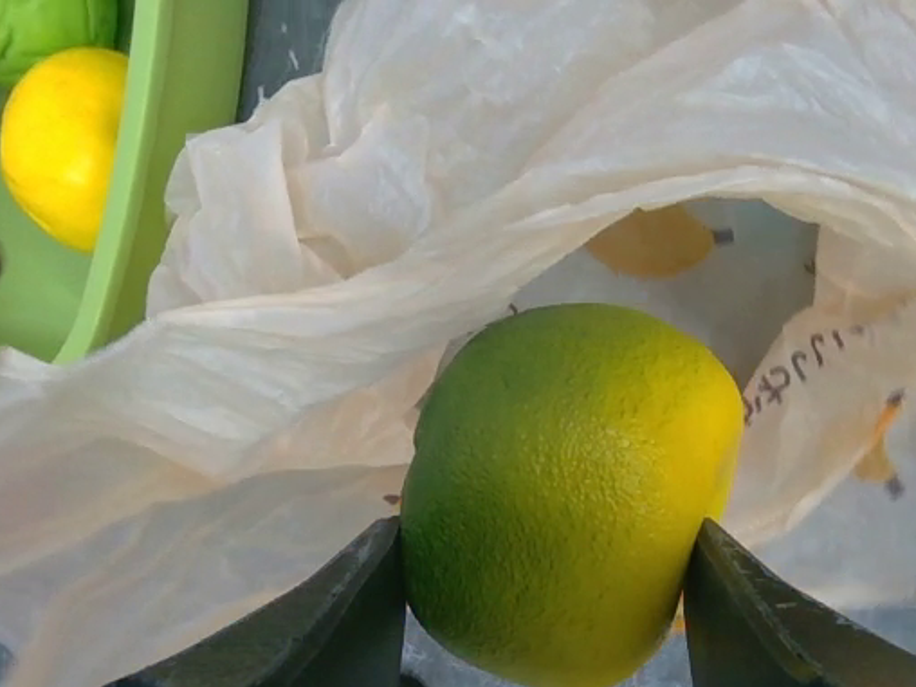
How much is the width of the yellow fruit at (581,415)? 2.0 in
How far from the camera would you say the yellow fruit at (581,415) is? 5.0 in
